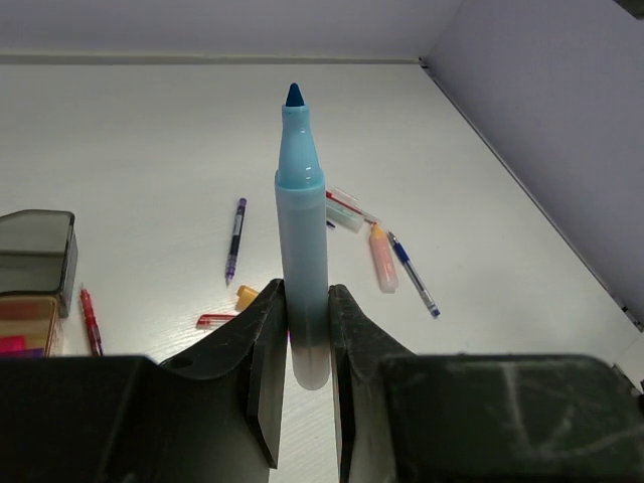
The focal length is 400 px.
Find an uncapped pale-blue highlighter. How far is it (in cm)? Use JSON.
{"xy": [303, 262], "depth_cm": 11.7}
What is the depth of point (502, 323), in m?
0.560
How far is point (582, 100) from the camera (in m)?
0.705
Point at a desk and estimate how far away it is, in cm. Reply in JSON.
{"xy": [151, 151], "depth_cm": 48.8}
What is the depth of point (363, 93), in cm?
74.0
